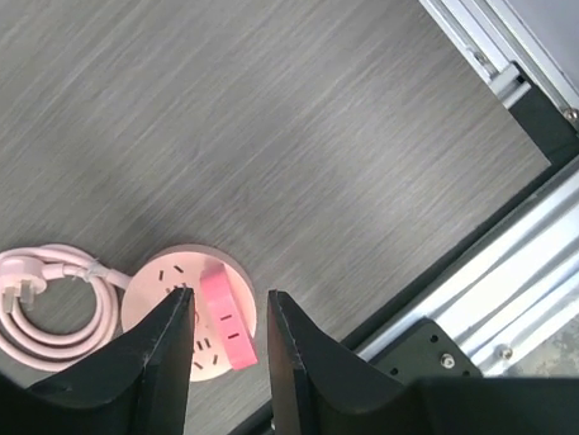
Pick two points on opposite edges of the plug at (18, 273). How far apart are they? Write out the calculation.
True span ≈ 3.5 cm
Endpoints: (16, 257), (23, 304)
Span in the image = √((23 − 16)² + (304 − 257)²) = 48 px
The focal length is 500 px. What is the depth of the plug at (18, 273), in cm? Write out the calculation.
Distance from the camera = focal length × true span / span in the image = 500 × 3.5 / 48 = 36.5 cm
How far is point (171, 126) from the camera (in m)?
0.371
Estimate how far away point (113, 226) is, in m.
0.386
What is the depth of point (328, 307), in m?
0.392
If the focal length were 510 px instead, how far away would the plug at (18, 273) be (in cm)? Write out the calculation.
Distance from the camera = focal length × true span / span in the image = 510 × 3.5 / 48 = 37.2 cm
